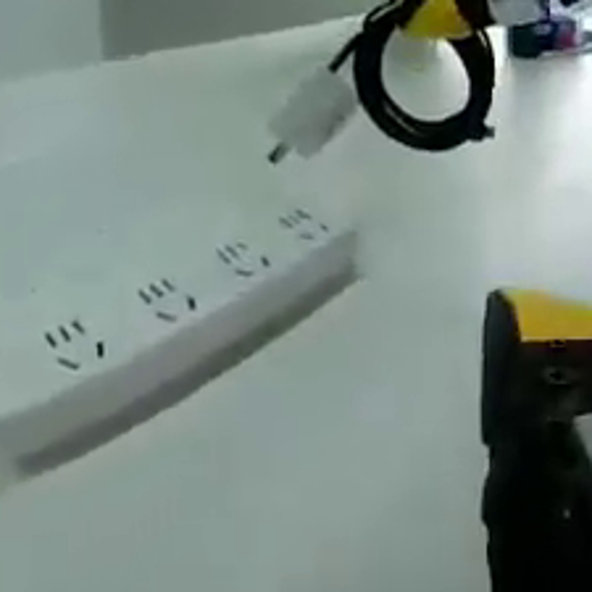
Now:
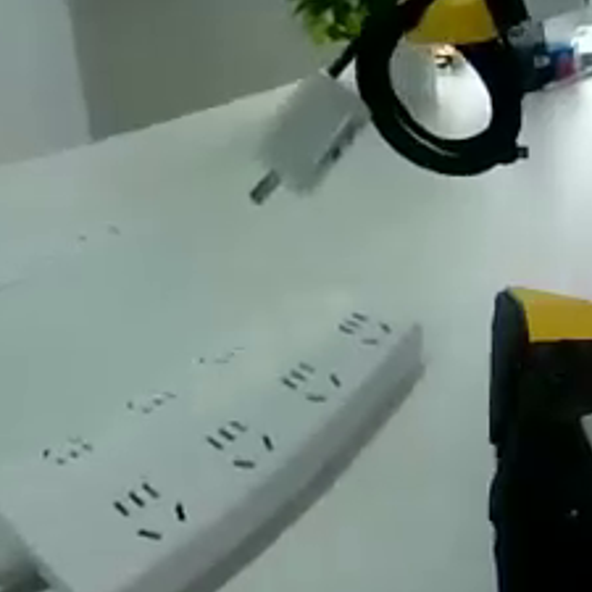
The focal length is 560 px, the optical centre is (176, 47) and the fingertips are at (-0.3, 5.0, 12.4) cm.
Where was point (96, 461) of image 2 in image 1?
[37, 300]
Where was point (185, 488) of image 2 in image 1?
[110, 329]
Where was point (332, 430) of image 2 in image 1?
[254, 302]
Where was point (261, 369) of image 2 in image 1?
[199, 242]
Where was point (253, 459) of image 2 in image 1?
[175, 314]
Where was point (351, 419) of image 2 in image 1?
[276, 298]
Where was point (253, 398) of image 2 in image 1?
[187, 264]
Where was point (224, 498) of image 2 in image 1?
[140, 343]
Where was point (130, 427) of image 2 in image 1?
[72, 276]
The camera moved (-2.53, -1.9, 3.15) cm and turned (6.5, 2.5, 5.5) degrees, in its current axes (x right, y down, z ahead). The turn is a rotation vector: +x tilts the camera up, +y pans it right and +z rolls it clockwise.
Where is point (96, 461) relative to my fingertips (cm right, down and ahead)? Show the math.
Same point in image 1: (37, 300)
Lens distortion: too large to triangulate
Estimated depth: about 16.7 cm
Right of the camera: about -3.0 cm
Down from the camera: about 15.6 cm
From the fingertips = (right, down, depth) - fingertips = (-3.0, 15.6, 16.7) - (-0.3, 5.0, 12.4) = (-2.7, 10.6, 4.3) cm
Between the fingers? no
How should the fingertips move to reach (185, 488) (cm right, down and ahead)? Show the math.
Same point in image 1: (110, 329)
Lens distortion: too large to triangulate
Estimated depth: about 15.0 cm
Right of the camera: about 0.3 cm
Down from the camera: about 15.3 cm
From the fingertips = (right, down, depth) - fingertips = (0.3, 15.3, 15.0) - (-0.3, 5.0, 12.4) = (0.6, 10.3, 2.6) cm
Between the fingers? no
